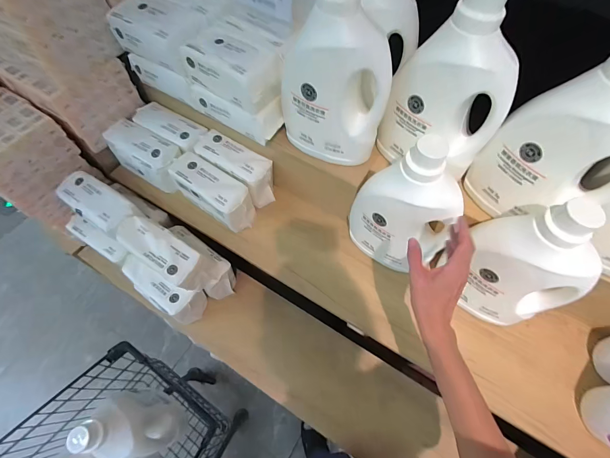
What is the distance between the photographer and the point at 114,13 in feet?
2.077

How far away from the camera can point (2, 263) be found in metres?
1.483

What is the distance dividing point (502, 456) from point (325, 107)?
53.1 centimetres

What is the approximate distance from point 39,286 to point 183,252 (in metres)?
1.335

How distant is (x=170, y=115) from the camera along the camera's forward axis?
0.773 m

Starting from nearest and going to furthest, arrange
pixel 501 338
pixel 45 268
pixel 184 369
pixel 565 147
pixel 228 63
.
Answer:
pixel 565 147 < pixel 228 63 < pixel 501 338 < pixel 184 369 < pixel 45 268

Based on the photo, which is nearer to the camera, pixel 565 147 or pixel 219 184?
pixel 565 147

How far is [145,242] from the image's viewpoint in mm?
645

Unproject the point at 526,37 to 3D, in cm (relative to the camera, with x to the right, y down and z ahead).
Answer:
(39.6, -34.1, 55.4)

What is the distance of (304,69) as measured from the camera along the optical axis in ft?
1.651

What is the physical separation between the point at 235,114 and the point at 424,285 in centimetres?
48.1

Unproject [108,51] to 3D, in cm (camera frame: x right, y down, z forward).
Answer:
(-42.6, -38.5, 67.3)

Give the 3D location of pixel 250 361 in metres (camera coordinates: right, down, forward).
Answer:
(-0.127, 0.308, 0.724)

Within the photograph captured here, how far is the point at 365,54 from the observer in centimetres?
47.2

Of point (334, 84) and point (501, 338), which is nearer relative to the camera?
point (334, 84)

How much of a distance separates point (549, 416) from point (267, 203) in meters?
0.697

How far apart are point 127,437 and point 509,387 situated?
79.0cm

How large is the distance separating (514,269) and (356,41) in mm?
425

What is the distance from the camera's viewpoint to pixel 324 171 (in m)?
0.661

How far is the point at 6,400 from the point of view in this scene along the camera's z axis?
4.264 ft

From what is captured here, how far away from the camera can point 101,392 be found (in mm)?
782

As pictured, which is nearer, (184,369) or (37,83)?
(37,83)

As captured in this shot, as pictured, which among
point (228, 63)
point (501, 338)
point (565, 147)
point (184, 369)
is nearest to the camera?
point (565, 147)
